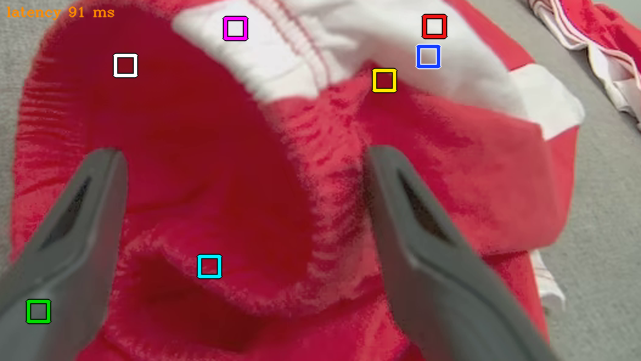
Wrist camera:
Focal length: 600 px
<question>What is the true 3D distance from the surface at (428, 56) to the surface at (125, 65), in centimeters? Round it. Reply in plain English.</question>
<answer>The segment joining the surface at (428, 56) and the surface at (125, 65) has a length of 6 cm.</answer>
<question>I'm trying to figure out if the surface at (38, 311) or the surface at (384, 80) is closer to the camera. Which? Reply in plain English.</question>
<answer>Between the surface at (38, 311) and the surface at (384, 80), the one that comes first in depth is the surface at (38, 311).</answer>
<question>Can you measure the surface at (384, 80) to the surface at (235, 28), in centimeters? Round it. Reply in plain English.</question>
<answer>Measured point to point, the surface at (384, 80) and the surface at (235, 28) are 4 cm apart.</answer>
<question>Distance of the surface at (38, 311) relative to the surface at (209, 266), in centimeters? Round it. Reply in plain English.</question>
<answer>The estimated distance from the surface at (38, 311) to the surface at (209, 266) is 5 cm.</answer>
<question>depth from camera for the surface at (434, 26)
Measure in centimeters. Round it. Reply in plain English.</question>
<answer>The surface at (434, 26) has a depth from the camera of 12 cm.</answer>
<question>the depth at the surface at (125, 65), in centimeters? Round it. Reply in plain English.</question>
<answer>The z-distance from the camera to the surface at (125, 65) is 13 cm.</answer>
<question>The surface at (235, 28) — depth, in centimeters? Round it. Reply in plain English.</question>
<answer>The z-distance from the camera to the surface at (235, 28) is 9 cm.</answer>
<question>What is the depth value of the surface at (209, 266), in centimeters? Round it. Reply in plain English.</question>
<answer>By my estimate, the surface at (209, 266) is 12 cm from the camera.</answer>
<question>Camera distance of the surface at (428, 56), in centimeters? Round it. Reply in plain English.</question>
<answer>In camera coordinates, the surface at (428, 56) has a depth of 12 cm.</answer>
